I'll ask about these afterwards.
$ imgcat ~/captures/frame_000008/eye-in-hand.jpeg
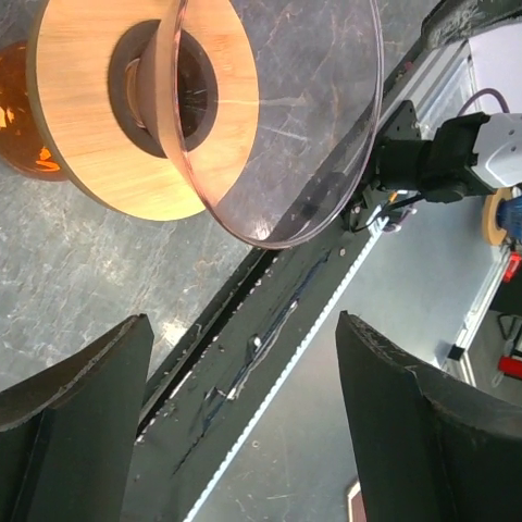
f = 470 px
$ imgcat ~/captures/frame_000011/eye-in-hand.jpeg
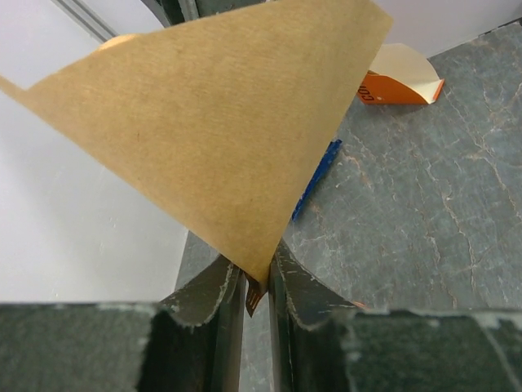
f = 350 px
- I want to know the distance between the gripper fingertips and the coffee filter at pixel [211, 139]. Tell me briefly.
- The distance separating the coffee filter at pixel [211, 139] from the fingertips is 5.8 centimetres.
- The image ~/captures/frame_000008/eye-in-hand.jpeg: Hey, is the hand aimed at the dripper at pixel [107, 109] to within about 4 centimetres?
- no
